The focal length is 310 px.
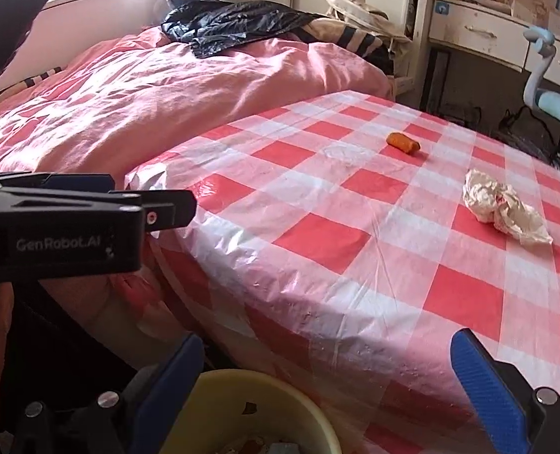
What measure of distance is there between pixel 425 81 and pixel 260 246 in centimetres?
135.2

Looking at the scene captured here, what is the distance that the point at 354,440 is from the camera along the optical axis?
26.3cm

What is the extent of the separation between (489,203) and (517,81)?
160.0 centimetres

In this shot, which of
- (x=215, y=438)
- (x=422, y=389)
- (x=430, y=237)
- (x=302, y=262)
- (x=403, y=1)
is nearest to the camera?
(x=422, y=389)

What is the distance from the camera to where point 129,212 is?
82mm

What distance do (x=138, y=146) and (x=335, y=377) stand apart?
12.95 inches

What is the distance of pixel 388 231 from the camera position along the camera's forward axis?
23.4 centimetres

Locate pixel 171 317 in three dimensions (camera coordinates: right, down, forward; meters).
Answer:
(-0.129, 0.101, 0.331)

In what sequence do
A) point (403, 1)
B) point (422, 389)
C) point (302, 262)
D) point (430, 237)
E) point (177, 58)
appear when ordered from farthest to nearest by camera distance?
1. point (403, 1)
2. point (177, 58)
3. point (430, 237)
4. point (302, 262)
5. point (422, 389)

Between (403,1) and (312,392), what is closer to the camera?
(312,392)

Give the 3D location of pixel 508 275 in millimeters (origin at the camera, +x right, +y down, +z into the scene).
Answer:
(178, 35, 190)

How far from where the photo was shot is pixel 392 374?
0.151 meters

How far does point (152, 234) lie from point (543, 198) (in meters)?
0.464

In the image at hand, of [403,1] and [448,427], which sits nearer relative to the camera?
[448,427]

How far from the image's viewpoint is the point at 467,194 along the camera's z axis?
9.46 inches

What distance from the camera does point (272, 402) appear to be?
0.333 metres

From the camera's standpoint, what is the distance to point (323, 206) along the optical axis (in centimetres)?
26.1

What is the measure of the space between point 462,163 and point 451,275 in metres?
0.235

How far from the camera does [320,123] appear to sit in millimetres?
432

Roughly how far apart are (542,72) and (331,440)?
95.0 centimetres

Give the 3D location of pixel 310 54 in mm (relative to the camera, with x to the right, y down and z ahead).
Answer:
(62, -435, 680)

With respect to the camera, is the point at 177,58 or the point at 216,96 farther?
the point at 177,58

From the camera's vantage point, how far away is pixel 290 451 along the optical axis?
1.255ft
